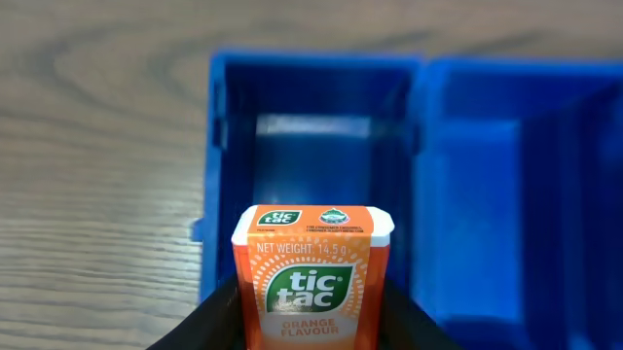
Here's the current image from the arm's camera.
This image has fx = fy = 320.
Input: What's the depth to the upright orange mint box seen at (313, 277)? Answer in a sentence.
Output: The range from the camera to the upright orange mint box seen at (313, 277) is 7.1 centimetres.
Input: What's the depth to pixel (424, 99)? Answer in a sentence.
Output: The range from the camera to pixel (424, 99) is 13.6 centimetres.
Input: What's the depth to pixel (500, 24)? Answer in a sentence.
Output: The range from the camera to pixel (500, 24) is 22.3 centimetres.
Input: What's the depth to pixel (344, 301)? Answer in a sentence.
Output: The range from the camera to pixel (344, 301) is 7.3 centimetres.
Input: What's the depth to pixel (140, 197)? Answer in a sentence.
Output: The range from the camera to pixel (140, 197) is 21.4 centimetres.
